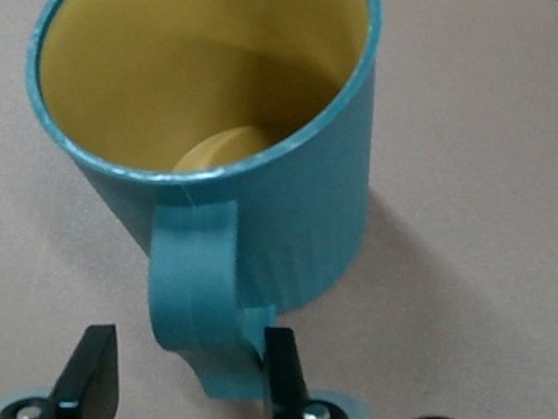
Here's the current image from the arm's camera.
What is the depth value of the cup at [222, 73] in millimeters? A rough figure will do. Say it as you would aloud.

two hundred two millimetres

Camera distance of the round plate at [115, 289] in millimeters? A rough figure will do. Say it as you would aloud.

no round plate visible

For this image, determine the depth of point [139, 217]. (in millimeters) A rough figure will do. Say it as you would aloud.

one hundred forty-three millimetres

